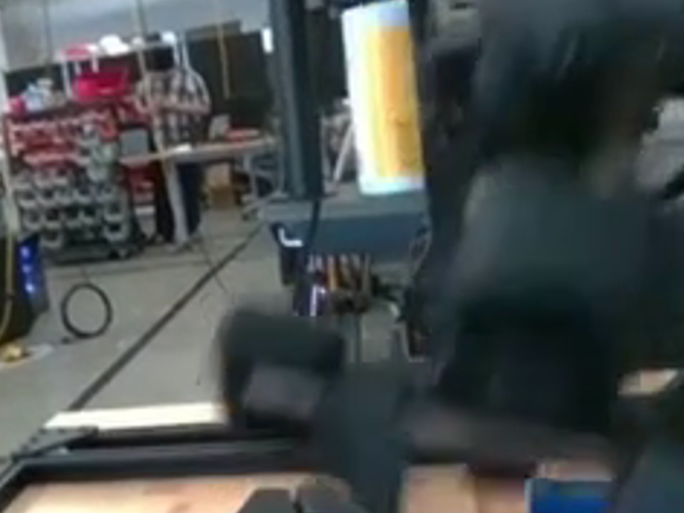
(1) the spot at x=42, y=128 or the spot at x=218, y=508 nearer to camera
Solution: spot at x=218, y=508
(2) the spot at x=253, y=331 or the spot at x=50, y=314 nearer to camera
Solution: spot at x=253, y=331
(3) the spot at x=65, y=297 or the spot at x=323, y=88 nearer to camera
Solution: spot at x=323, y=88
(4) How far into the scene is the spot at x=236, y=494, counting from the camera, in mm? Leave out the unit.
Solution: 688
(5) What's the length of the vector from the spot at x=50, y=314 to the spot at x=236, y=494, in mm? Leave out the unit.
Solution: 4374
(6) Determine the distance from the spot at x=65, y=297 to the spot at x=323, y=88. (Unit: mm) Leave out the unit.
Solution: 3796
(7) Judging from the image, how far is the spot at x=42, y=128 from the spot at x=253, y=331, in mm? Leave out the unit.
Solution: 5210
